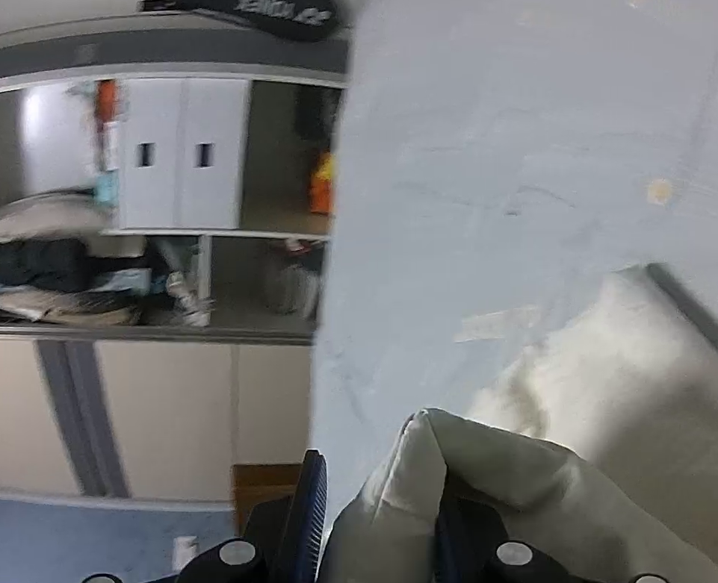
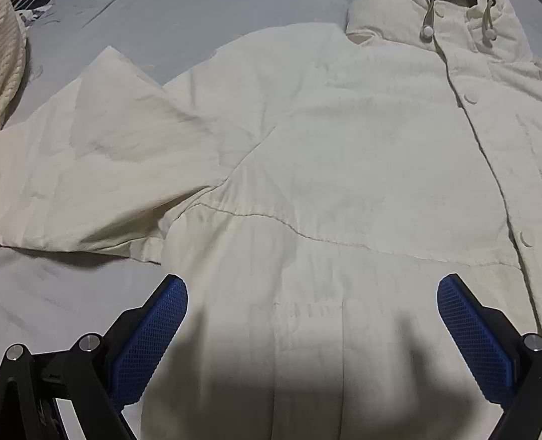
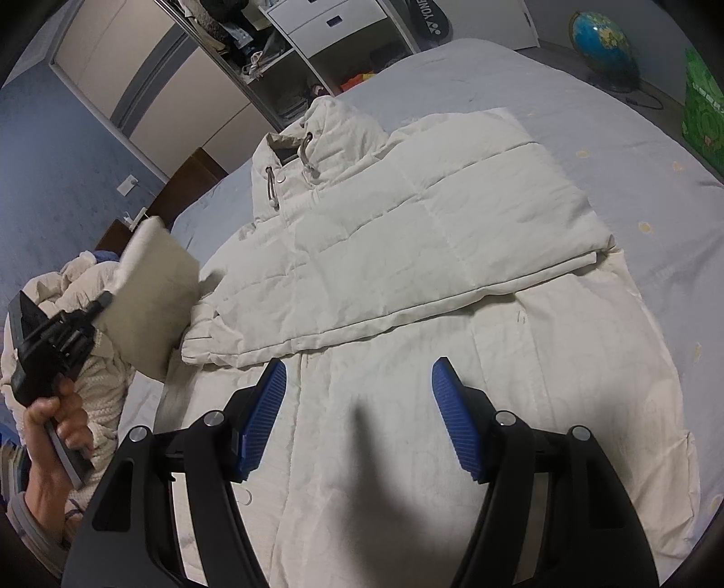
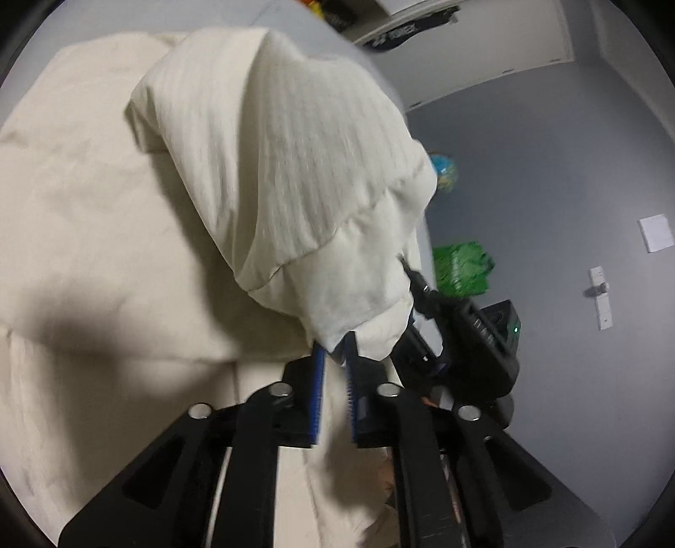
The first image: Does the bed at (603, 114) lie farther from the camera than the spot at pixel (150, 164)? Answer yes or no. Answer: no
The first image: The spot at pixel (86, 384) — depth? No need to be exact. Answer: Roughly 1.6 m from the viewpoint.
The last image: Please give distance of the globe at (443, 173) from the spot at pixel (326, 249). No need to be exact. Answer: About 1.5 m, straight-line.
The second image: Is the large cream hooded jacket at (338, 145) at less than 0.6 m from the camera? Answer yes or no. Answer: yes
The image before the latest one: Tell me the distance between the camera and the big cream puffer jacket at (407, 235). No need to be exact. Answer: Depth: 0.2 m.
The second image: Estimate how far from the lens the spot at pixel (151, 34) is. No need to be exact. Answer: 0.4 m from the camera.
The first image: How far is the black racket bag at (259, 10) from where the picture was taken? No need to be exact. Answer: Depth: 1.6 m.
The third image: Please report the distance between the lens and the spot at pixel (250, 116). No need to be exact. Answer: 1.3 m or so.
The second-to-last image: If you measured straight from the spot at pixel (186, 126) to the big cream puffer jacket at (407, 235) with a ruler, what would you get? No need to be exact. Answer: roughly 1.9 m
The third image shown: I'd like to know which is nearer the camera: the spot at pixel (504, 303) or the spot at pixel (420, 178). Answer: That's the spot at pixel (504, 303).
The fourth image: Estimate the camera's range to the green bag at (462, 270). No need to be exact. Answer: I'd estimate 1.3 m.
